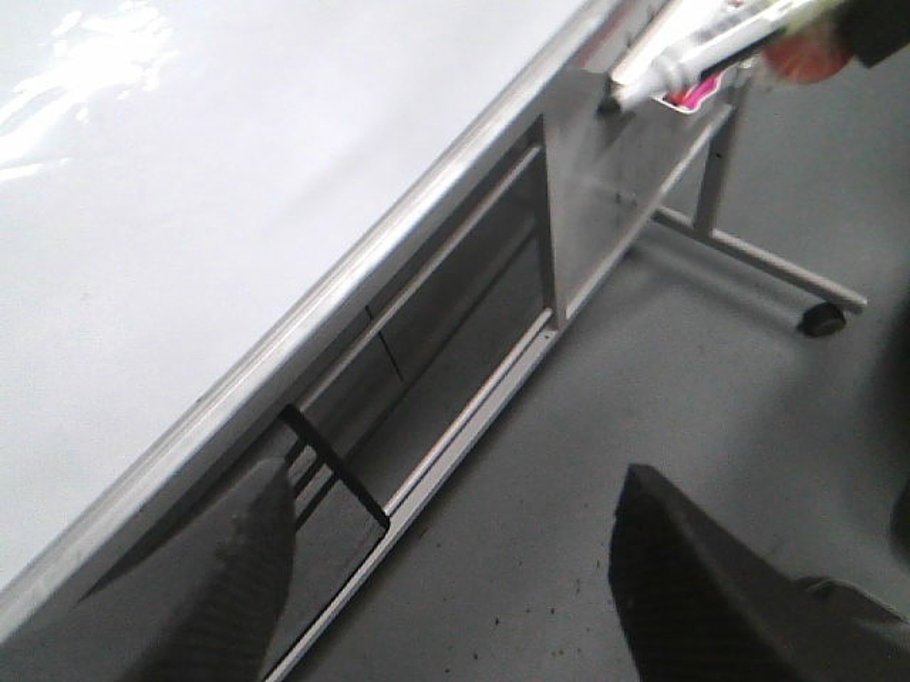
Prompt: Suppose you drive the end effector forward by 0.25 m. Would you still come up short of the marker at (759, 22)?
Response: Nope

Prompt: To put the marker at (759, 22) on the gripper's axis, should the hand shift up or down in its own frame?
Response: Up

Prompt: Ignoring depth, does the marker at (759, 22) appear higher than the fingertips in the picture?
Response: Yep

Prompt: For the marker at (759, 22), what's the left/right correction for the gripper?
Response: Right by 8.7 cm

